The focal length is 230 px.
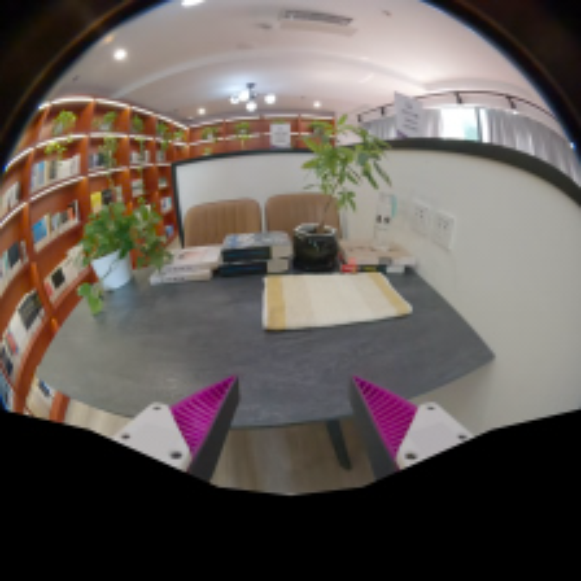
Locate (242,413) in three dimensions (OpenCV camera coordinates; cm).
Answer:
(-7.3, 18.6, 29.9)

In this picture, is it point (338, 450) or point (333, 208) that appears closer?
point (338, 450)

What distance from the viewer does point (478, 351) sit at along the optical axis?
35.6cm

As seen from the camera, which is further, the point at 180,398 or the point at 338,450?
the point at 338,450

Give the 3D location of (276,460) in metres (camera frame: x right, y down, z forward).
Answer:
(-0.069, 0.795, 0.832)

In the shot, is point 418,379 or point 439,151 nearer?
point 418,379

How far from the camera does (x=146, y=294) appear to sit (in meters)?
0.585

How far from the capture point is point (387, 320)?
475mm

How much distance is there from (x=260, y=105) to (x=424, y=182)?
442.0 centimetres

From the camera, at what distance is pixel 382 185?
806 mm

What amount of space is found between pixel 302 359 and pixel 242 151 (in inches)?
61.54

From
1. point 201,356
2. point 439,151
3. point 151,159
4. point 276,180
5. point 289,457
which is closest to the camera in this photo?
point 201,356

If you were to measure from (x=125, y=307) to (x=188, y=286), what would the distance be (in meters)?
0.208

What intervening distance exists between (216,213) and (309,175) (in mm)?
859

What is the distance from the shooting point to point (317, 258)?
2.134ft

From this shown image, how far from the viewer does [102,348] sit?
1.248 feet

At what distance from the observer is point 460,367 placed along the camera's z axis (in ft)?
1.095

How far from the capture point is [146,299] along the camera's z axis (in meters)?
0.562

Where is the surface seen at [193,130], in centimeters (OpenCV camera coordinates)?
(-212.8, -345.8, 366.9)

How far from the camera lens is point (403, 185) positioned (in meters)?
0.662

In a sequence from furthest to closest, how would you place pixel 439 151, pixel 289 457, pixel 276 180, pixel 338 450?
pixel 276 180 → pixel 289 457 → pixel 338 450 → pixel 439 151

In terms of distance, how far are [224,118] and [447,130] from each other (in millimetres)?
4212

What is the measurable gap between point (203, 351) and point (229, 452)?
810 mm
